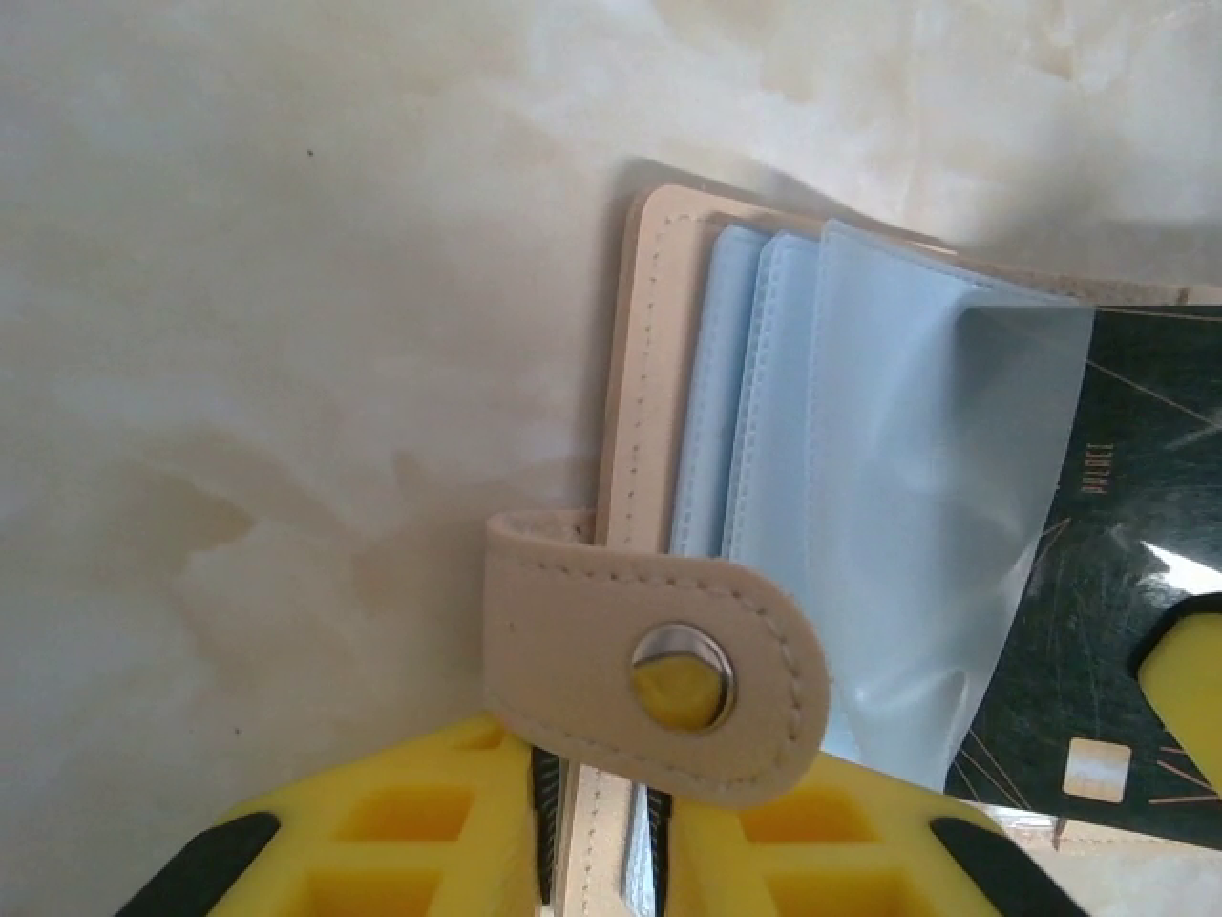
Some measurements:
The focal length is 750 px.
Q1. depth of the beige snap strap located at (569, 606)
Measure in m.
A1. 0.070 metres

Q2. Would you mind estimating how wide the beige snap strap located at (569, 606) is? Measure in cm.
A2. 2.1 centimetres

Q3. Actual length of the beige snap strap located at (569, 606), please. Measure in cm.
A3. 3.5 centimetres

